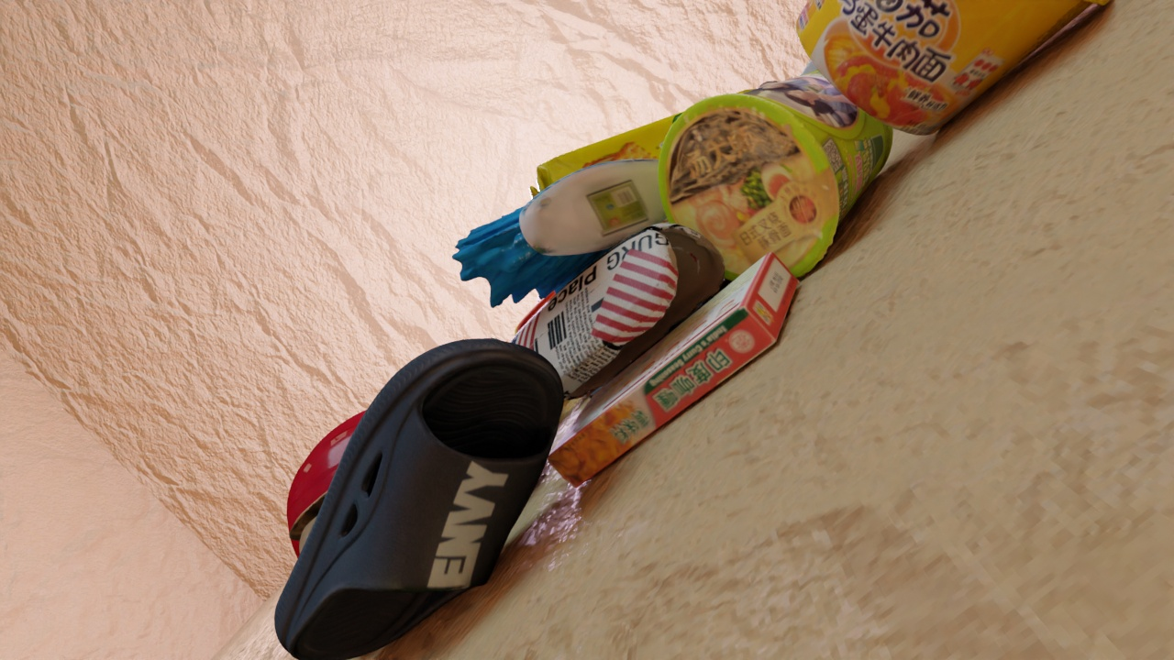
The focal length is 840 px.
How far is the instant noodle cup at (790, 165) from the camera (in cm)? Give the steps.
Opposite edges: (658, 159), (887, 159)
Actual size ≈ 13.7 cm
Size in pixels = 887 - 658 = 229 px
Depth = focal length · actual size / size in pixels = 840 · 13.7 / 229 = 50.3 cm
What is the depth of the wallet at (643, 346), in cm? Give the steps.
Opposite edges: (582, 393), (706, 289)
Actual size ≈ 11.7 cm
Size in pixels = √((706 - 582)² + (393 - 289)²) = 162 px
Depth = focal length · actual size / size in pixels = 840 · 11.7 / 162 = 60.7 cm
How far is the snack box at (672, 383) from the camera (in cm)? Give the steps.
Opposite edges: (556, 471), (796, 277)
Actual size ≈ 17.1 cm
Size in pixels = √((796 - 556)² + (471 - 277)²) = 309 px
Depth = focal length · actual size / size in pixels = 840 · 17.1 / 309 = 46.5 cm
